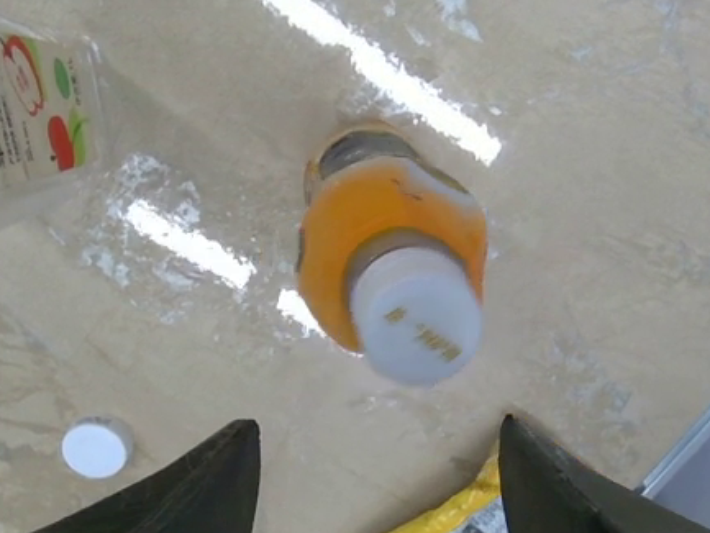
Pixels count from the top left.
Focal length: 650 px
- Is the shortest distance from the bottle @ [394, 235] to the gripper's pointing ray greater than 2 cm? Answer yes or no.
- No.
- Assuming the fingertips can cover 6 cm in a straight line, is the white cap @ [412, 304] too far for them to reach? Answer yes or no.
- No.
